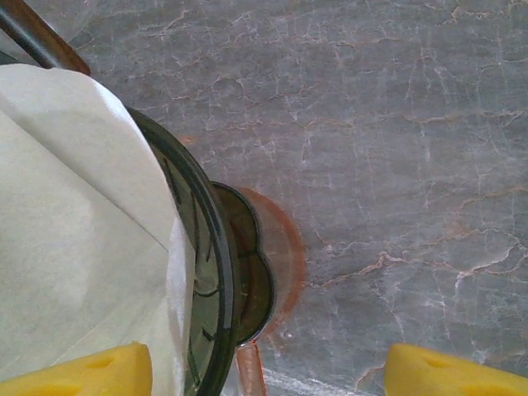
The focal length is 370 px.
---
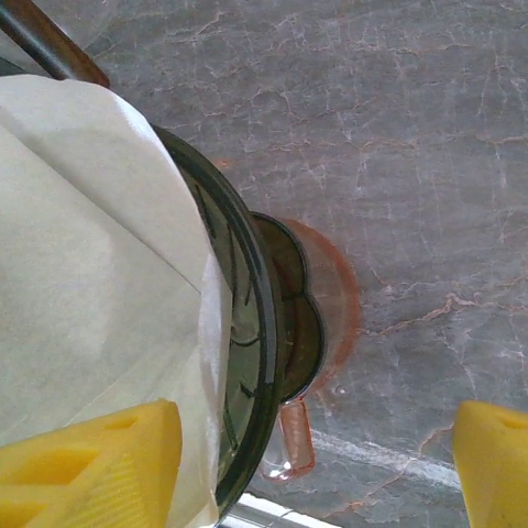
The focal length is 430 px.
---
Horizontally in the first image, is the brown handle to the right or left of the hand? Left
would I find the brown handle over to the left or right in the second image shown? Left
